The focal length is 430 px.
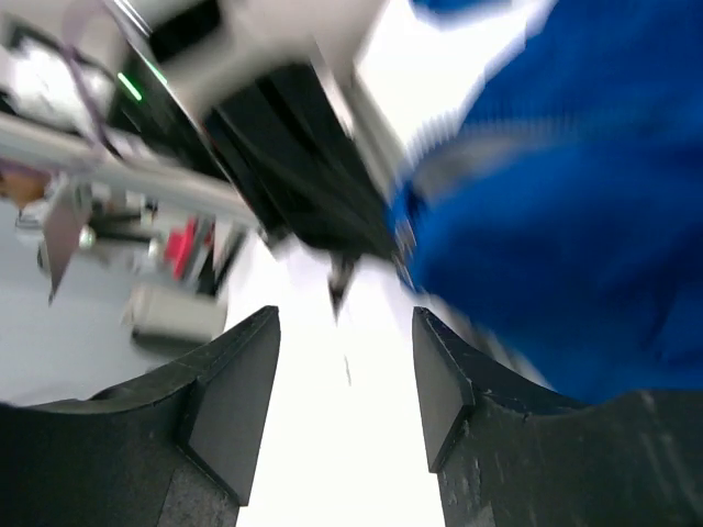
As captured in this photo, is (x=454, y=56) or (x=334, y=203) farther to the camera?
(x=454, y=56)

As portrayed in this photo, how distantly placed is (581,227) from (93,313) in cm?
259.6

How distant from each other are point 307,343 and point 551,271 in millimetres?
409

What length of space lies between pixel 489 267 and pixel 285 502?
433 millimetres

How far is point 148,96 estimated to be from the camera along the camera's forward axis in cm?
25.6

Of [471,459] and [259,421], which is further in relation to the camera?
[259,421]

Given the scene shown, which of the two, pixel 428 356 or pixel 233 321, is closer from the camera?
pixel 428 356

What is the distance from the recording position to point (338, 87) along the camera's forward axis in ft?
2.236

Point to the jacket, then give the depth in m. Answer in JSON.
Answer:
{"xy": [570, 220], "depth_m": 0.155}

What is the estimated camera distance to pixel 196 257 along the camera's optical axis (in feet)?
4.565

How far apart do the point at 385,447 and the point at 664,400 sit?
0.350 metres

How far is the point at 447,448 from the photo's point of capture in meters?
0.089

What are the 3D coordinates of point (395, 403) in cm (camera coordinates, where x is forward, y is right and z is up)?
(35.6, 2.9, -11.8)

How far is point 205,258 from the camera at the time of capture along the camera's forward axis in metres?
1.361

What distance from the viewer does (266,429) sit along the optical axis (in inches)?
22.70

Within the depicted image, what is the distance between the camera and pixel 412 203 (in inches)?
7.29

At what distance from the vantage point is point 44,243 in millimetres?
728

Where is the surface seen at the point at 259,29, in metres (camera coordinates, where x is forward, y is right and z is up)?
(0.212, -0.050, 0.115)
